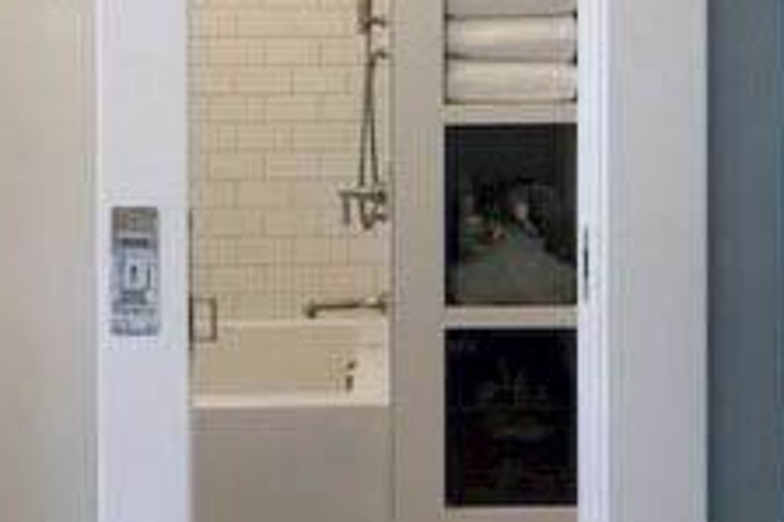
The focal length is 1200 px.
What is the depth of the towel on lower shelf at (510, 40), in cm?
210.2
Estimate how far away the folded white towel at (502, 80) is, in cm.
210.0
